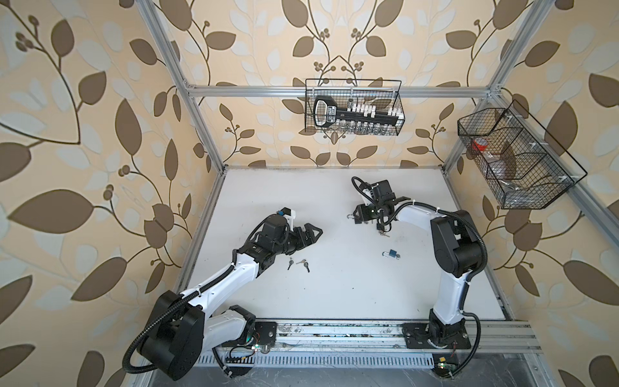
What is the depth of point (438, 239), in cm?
54.2
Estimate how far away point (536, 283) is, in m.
0.753
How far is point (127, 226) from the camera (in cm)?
67.8
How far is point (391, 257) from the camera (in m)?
0.926
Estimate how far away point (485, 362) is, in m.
0.705
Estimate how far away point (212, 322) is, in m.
0.546
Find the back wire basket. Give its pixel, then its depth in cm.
(351, 107), 83.5 cm
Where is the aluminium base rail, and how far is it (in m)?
(301, 343), 0.743 m
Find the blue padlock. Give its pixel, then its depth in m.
(391, 253), 0.929 m
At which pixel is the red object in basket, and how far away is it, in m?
(478, 143), 0.888 m
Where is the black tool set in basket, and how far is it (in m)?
(326, 112), 0.860 m
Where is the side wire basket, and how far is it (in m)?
(525, 168), 0.743 m
